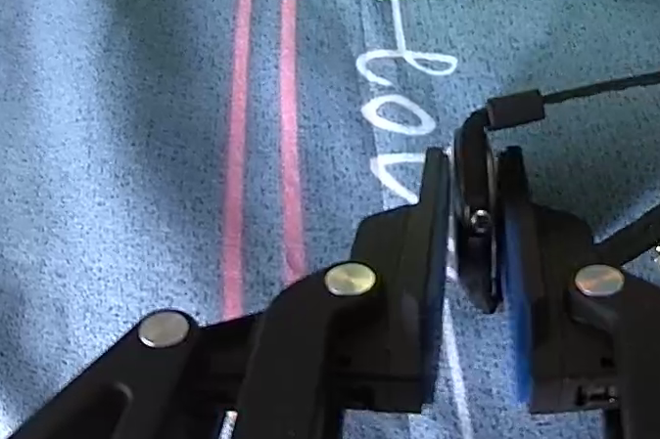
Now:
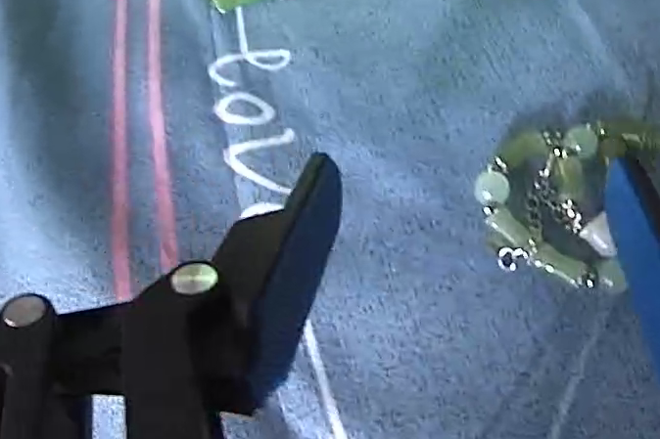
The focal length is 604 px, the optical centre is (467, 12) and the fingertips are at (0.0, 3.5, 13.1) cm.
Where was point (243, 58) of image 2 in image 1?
[400, 56]
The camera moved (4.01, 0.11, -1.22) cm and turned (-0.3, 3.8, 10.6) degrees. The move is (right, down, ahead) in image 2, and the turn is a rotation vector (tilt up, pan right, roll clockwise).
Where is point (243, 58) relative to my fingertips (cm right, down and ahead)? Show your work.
In image 1: (400, 56)
Lens distortion: too large to triangulate
Depth ≈ 16.9 cm
Right of the camera ≈ -6.6 cm
Down from the camera ≈ 1.4 cm
Offset = (right, down, depth) − fingertips = (-6.6, 1.4, 16.9) − (0.0, 3.5, 13.1) = (-6.6, -2.1, 3.8) cm
If I closed now, would that point be between the fingertips? no
